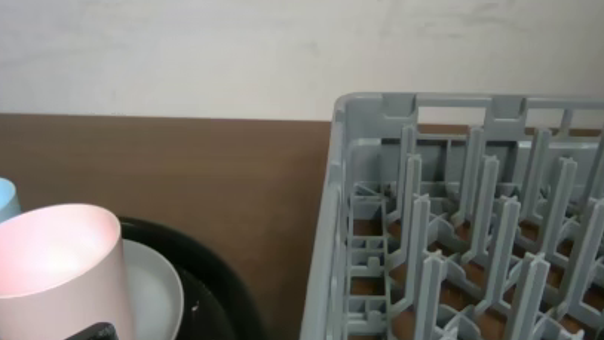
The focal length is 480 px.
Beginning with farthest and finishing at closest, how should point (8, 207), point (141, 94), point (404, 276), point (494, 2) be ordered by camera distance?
1. point (141, 94)
2. point (494, 2)
3. point (404, 276)
4. point (8, 207)

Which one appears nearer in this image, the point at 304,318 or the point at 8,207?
the point at 304,318

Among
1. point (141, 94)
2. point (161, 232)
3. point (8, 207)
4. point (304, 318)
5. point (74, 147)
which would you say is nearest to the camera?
point (304, 318)

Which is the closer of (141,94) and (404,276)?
(404,276)

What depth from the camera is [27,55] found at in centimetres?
65.2

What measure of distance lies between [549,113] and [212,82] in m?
0.402

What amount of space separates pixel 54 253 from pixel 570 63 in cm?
56.6

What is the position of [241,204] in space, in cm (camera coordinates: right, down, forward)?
(-5.7, 3.3, 46.7)

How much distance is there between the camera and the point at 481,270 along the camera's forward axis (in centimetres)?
34.4

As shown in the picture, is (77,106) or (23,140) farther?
(77,106)

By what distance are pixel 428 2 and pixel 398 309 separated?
1.258 feet

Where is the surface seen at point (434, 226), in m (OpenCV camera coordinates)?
(0.108, 0.046, 0.383)

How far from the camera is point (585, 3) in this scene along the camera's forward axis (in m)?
0.523

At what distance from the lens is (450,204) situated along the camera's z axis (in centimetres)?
41.7

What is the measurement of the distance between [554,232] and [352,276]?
158 millimetres

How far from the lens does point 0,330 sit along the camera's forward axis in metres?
0.252

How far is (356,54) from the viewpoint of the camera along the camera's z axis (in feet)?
1.928

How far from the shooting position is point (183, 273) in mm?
364

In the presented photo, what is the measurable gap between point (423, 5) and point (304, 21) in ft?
0.463

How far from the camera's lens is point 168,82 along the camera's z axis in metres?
0.639

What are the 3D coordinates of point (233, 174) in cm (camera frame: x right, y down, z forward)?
(-7.0, 0.5, 51.8)

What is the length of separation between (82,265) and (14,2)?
1.532 ft

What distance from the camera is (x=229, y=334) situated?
1.016 ft
